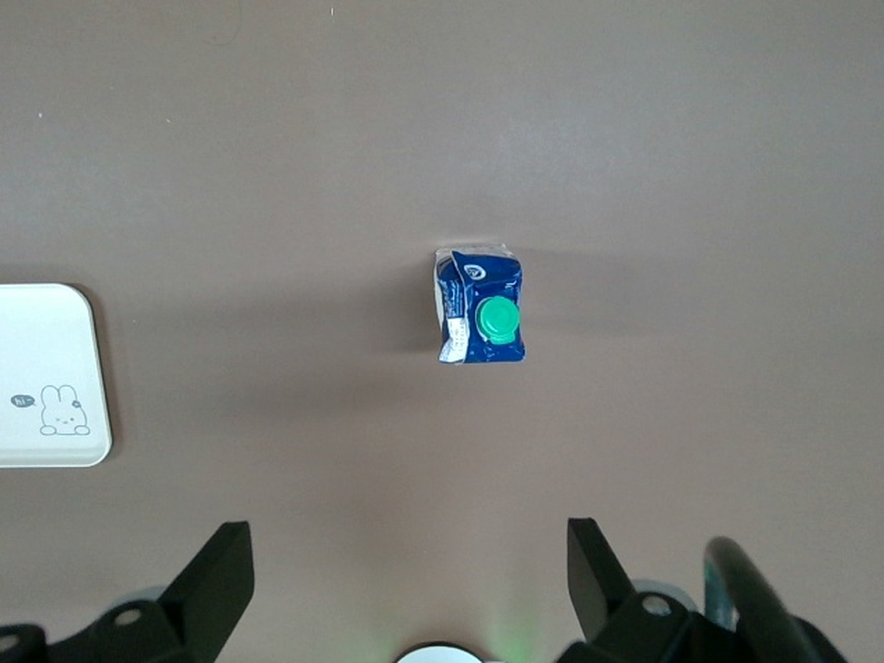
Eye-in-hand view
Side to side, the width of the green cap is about 3.1 cm.
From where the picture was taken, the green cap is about 39.5 cm away.
